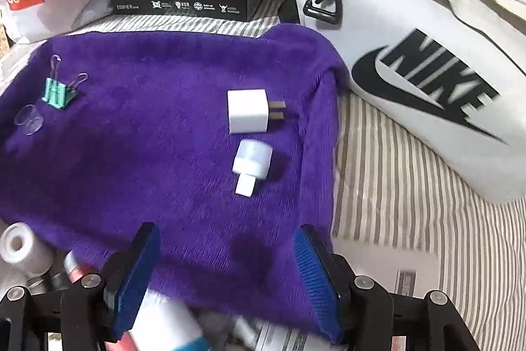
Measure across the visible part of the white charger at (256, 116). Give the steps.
Physical size ≈ 3.3 cm
Opposite edges: (255, 89), (257, 133)
Apparent size = √((257 − 255)² + (133 − 89)²) = 44 px
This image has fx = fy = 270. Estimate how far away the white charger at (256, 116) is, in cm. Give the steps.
Depth = focal length × physical size / apparent size = 270 × 3.3 / 44 = 20.2 cm
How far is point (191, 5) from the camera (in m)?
0.312
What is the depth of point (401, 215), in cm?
16.9
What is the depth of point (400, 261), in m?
0.143
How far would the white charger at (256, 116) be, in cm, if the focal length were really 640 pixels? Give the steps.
Depth = focal length × physical size / apparent size = 640 × 3.3 / 44 = 48.0 cm
